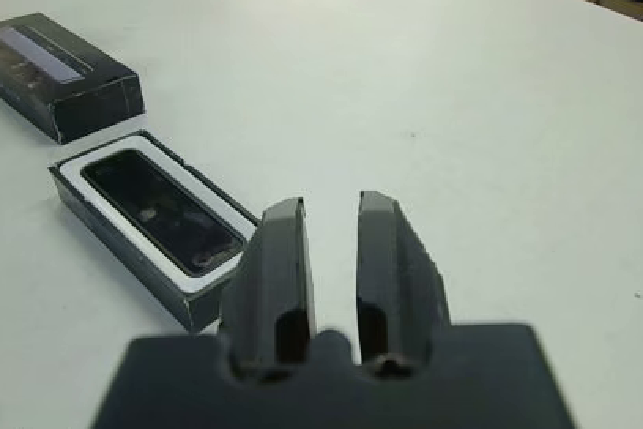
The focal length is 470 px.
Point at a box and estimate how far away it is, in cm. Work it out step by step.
Pixel: (134, 235)
Endpoints: (119, 257), (202, 176)
Apparent span = sqrt((202 - 119)^2 + (257 - 176)^2) = 116 px
Real span: about 5.1 cm
Distance from the camera = focal length * real span / apparent span = 470 * 5.1 / 116 = 20.7 cm
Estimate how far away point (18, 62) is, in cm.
26.7
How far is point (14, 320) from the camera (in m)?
0.182
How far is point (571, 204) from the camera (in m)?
0.274
